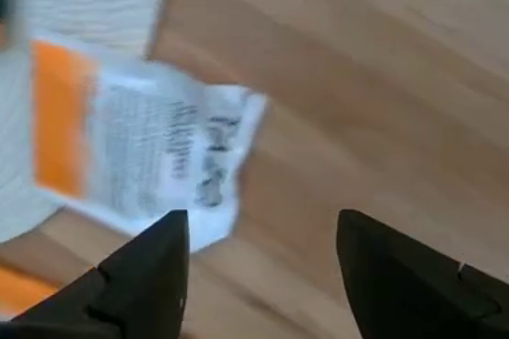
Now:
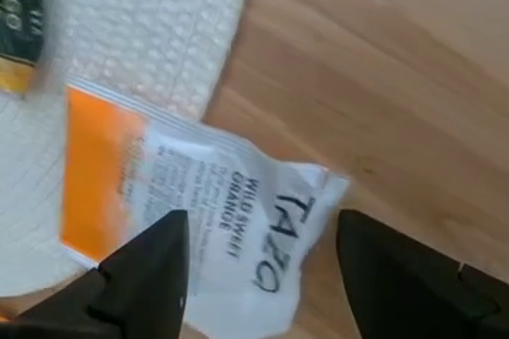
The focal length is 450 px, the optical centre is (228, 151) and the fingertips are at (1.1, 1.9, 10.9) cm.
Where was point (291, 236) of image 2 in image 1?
[225, 152]
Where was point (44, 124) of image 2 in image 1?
[14, 77]
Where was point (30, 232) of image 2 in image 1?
[10, 180]
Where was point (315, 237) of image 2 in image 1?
[245, 150]
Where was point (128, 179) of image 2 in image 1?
[88, 118]
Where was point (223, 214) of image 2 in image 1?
[170, 140]
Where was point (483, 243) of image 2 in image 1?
[377, 143]
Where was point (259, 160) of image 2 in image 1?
[193, 87]
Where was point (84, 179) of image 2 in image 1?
[51, 123]
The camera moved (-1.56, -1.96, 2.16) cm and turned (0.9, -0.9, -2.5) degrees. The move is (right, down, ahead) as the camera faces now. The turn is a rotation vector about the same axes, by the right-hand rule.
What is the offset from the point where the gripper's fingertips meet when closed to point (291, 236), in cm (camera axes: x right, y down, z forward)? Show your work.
In image 1: (225, 152)
Lens distortion: small
With the camera's turn undone = (225, 152) rotated by (-0.9, 0.9, 2.5) degrees = (232, 159)
Parallax in y = 159 - 236 = -77 px
Pixels from centre = 159 - 151 = 8 px
Depth = (focal length * move down - pixels from centre * move ahead) / parallax = (450 * (-1.96) - 8 * 2.16) / (-77) = (-882 - 17.28) / (-77) = -899.28 / (-77) = 11.7 cm
Right of the camera = (x - centre x) * depth / focal length = (291 - 228) * 11.7 / 450 = 1.6 cm
Down from the camera = (y - centre y) * depth / focal length = (236 - 151) * 11.7 / 450 = 2.2 cm
From the fingertips = (right, down, depth) - fingertips = (1.6, 2.2, 11.7) - (1.1, 1.9, 10.9) = (0.5, 0.3, 0.8) cm
Would the fingertips close on that exact spot? maybe
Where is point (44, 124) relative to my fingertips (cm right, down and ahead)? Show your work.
In image 1: (14, 77)
Lens distortion: small
With the camera's turn undone = (14, 77) rotated by (-0.9, 0.9, 2.5) degrees = (26, 76)
Parallax in y = 76 - 124 = -48 px
Pixels from centre = 76 - 151 = -75 px
Depth = (focal length * move down - pixels from centre * move ahead) / parallax = (450 * (-1.96) - (-75) * 2.16) / (-48) = (-882 - (-162)) / (-48) = -720 / (-48) = 15.0 cm
Right of the camera = (x - centre x) * depth / focal length = (44 - 228) * 15.0 / 450 = -6.1 cm
Down from the camera = (y - centre y) * depth / focal length = (124 - 151) * 15.0 / 450 = -0.9 cm
From the fingertips = (right, down, depth) - fingertips = (-6.1, -0.9, 15.0) - (1.1, 1.9, 10.9) = (-7.2, -2.8, 4.1) cm
Would the fingertips close on that exact spot? no
